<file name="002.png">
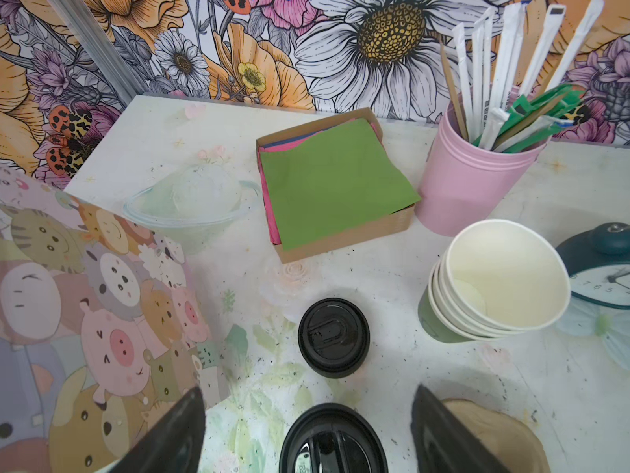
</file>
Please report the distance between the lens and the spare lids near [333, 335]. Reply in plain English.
Somewhere near 31 cm.
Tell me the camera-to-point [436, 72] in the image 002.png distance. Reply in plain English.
Around 46 cm.
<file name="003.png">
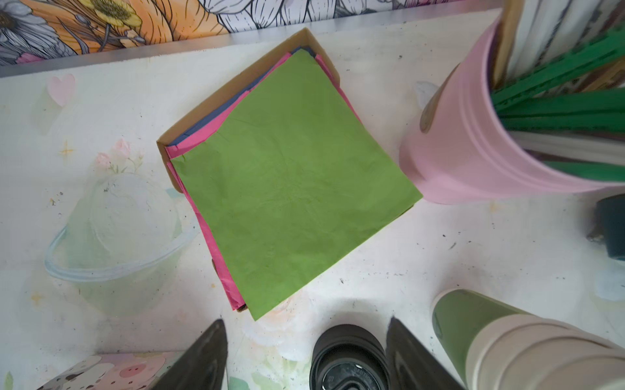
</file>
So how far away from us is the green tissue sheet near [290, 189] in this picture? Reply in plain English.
Somewhere near 24 cm.
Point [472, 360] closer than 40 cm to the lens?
yes
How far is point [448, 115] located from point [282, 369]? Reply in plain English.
Best guess: 31 cm.
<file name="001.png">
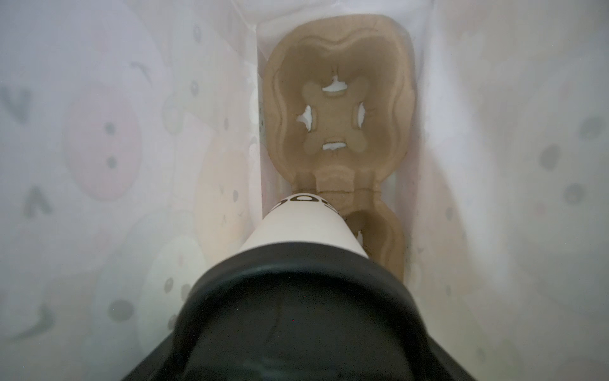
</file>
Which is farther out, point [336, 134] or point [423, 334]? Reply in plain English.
I think point [336, 134].
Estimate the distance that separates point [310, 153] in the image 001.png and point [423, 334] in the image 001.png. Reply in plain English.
About 14 cm apart.
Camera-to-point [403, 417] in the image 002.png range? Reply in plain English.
Approximately 31 cm.
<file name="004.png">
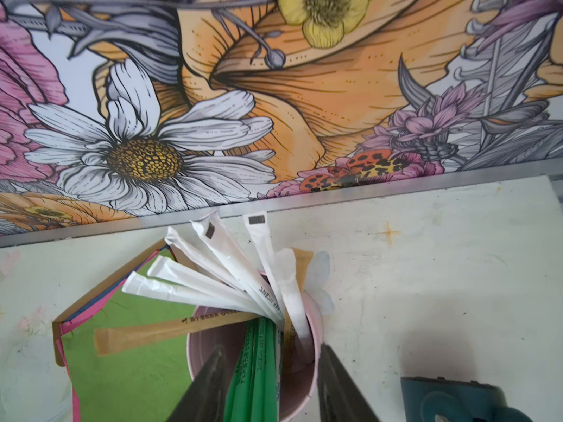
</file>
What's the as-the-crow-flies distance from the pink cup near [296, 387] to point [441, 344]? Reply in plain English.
Straight line: 20 cm.
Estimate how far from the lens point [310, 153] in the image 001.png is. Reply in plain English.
It's roughly 18 cm from the lens.
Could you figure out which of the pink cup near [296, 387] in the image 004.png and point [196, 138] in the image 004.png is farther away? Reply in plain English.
Point [196, 138] in the image 004.png, I'd say.
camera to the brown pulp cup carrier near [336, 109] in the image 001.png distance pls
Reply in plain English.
Around 17 cm.
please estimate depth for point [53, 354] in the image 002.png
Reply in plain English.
Its depth is about 15 cm.
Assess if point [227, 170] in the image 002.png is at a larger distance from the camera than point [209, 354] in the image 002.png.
yes
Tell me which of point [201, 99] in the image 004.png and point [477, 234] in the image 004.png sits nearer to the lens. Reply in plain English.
Point [201, 99] in the image 004.png is in front.
